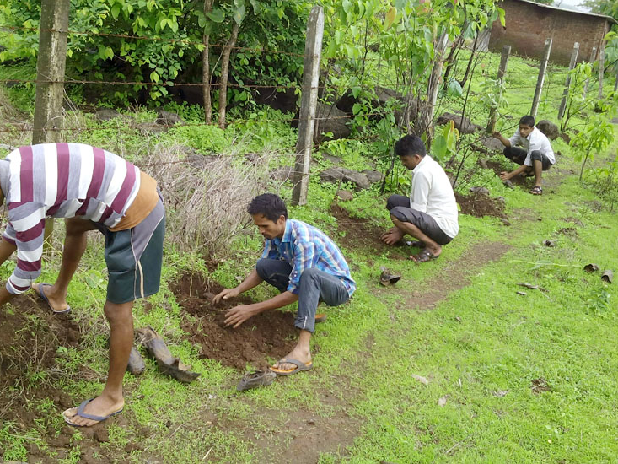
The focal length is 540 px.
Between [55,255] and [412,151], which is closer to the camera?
[55,255]

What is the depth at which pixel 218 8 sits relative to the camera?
6.49 meters

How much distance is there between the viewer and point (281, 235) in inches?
139

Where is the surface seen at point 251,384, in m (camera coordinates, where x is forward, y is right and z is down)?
(3.14, -0.33, 0.88)

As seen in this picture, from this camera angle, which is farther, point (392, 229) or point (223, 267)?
point (392, 229)

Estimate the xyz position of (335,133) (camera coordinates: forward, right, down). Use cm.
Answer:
(790, 38, -143)

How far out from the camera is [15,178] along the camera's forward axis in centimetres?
216

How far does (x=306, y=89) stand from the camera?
511cm

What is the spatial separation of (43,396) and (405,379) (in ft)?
6.76

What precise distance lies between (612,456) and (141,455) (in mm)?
2456

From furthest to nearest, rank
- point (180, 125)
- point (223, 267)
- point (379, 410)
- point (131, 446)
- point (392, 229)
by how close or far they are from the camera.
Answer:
1. point (180, 125)
2. point (392, 229)
3. point (223, 267)
4. point (379, 410)
5. point (131, 446)

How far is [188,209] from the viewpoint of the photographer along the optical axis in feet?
13.8

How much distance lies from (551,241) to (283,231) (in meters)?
3.48

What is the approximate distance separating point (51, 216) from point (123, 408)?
1.09 metres

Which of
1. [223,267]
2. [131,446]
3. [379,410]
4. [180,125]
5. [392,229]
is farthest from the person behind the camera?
[180,125]

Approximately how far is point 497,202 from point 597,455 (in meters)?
4.35

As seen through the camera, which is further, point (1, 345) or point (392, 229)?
point (392, 229)

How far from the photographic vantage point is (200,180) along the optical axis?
4.46 m

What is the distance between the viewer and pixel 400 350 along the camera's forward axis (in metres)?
3.74

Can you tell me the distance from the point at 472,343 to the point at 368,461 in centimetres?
141

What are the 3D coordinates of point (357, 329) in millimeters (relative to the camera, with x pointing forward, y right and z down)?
(3906, 348, 702)

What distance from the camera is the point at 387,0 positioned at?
6.30m

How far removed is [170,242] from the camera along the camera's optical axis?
4.23 m
